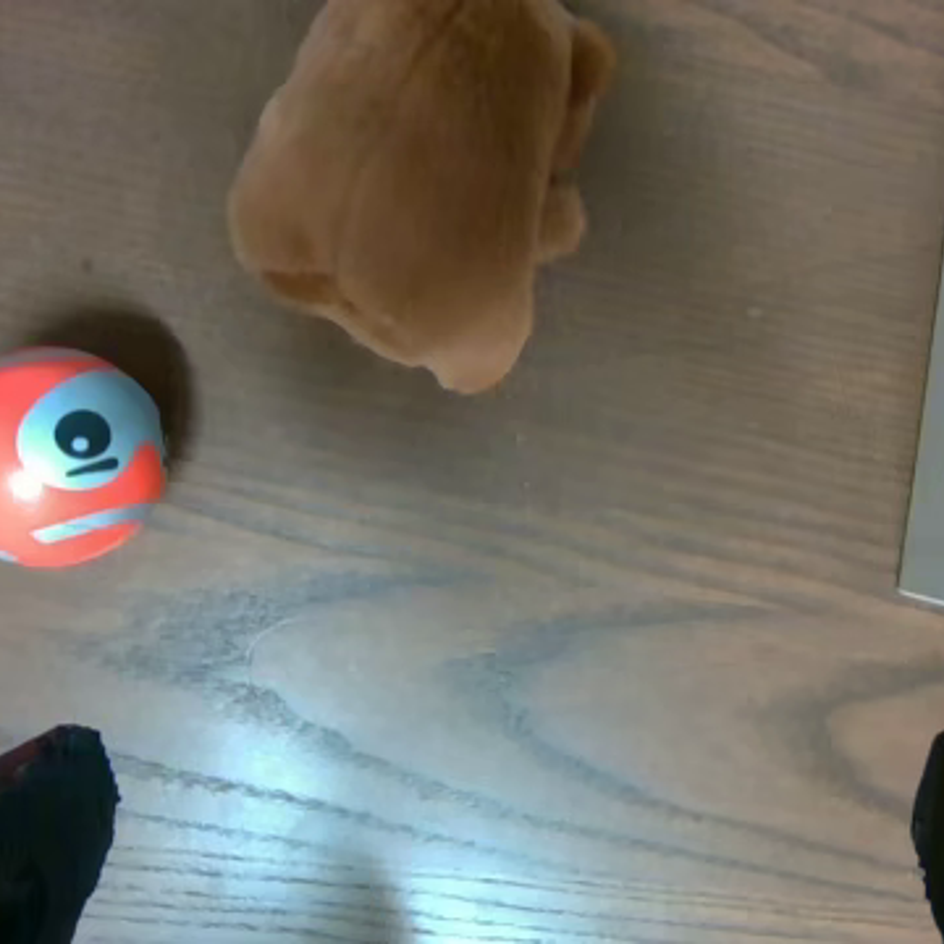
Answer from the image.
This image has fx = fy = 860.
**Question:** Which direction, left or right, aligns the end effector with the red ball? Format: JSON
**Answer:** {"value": "left"}

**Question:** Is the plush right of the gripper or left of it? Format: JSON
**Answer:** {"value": "left"}

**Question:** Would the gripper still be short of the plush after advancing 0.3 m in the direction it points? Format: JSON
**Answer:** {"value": false}

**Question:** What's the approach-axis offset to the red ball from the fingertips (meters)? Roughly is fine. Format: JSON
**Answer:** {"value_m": 0.12}

